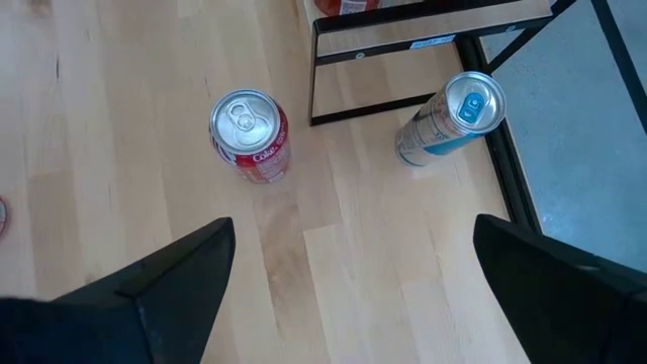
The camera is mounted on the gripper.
If I'm facing the camera, should I look to my left or right of the Coke can at (x=249, y=135) to find the silver can at (x=451, y=119)?
Answer:
left
A person facing toward the camera: which side of the Coke can at (x=249, y=135) is the silver can at (x=451, y=119) on for them, right or left?
Answer:
left
